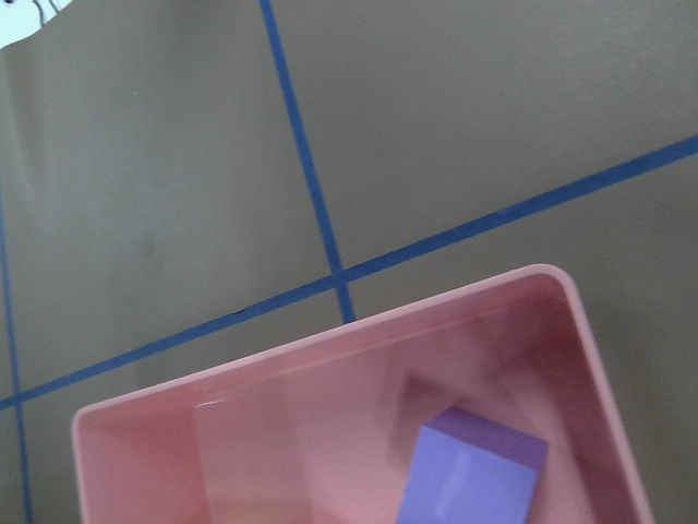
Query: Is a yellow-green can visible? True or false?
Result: False.
Query: How much more depth does pixel 317,271 have than the purple block at 469,476?
Result: Looks like 12.7 centimetres.
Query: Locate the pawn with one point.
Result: I don't see any pawn in this image.
